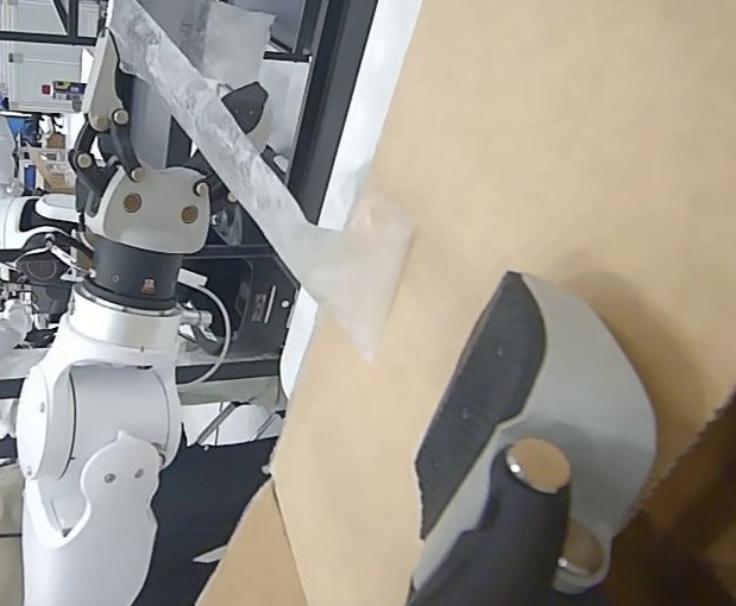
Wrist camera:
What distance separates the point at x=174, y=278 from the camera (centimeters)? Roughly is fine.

About 35 centimeters.

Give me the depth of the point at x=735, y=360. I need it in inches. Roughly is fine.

That's 4 inches.

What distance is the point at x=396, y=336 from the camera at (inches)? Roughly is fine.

Maybe 7 inches.

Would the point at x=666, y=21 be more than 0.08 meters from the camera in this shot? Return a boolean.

True

